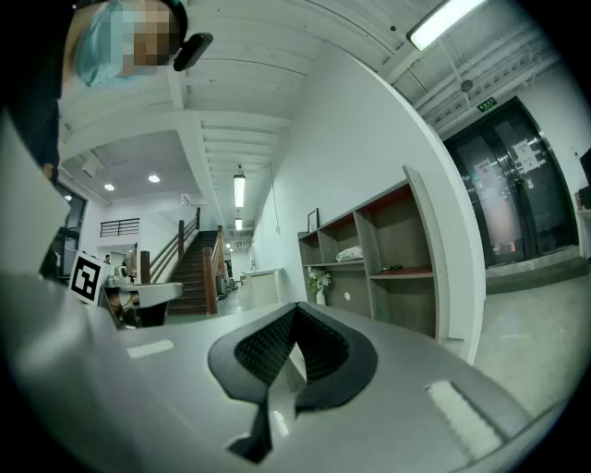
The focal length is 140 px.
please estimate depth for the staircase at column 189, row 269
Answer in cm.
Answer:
320.2 centimeters
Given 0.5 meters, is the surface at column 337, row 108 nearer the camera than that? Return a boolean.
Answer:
False
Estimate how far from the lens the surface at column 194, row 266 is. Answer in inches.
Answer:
129.8 inches
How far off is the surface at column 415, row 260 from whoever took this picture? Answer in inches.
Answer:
16.9 inches
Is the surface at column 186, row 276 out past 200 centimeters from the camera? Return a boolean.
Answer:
True
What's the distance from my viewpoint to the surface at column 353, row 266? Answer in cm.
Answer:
72.9 centimeters
